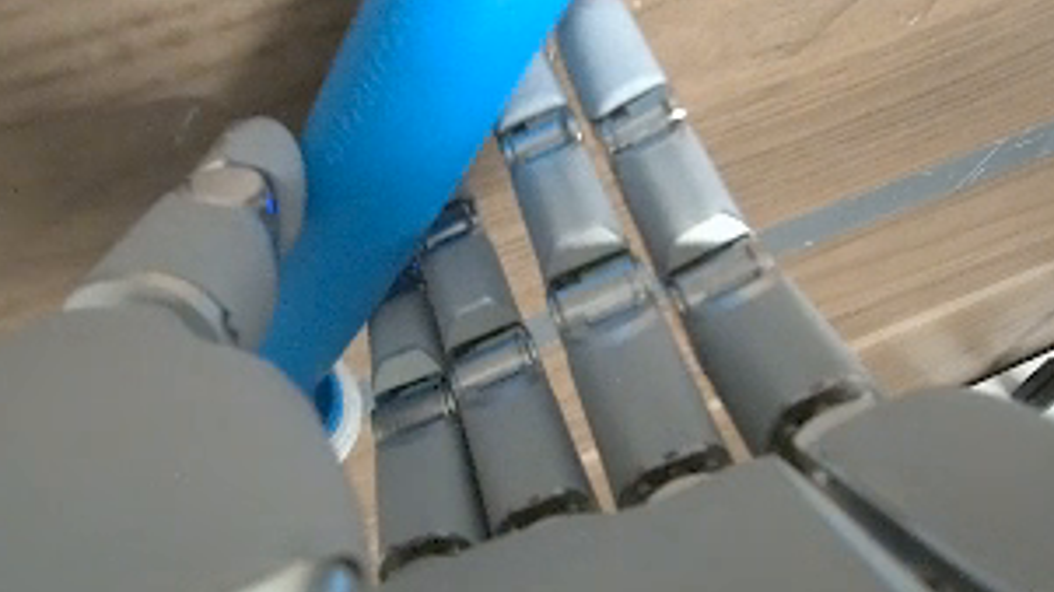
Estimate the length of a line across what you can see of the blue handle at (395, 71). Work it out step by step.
Actual size ≈ 2.4 cm
Edge pixels: (343, 44), (492, 122)
Size in pixels = sqrt((492 - 343)^2 + (122 - 44)^2) = 168 px
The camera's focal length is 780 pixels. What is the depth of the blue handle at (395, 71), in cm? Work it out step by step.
Distance from the camera = focal length * actual size / size in pixels = 780 * 2.4 / 168 = 11.1 cm
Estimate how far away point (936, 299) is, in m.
0.31
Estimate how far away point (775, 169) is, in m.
0.21
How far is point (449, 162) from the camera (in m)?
0.12
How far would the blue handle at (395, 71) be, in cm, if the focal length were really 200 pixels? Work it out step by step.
Distance from the camera = focal length * actual size / size in pixels = 200 * 2.4 / 168 = 2.9 cm
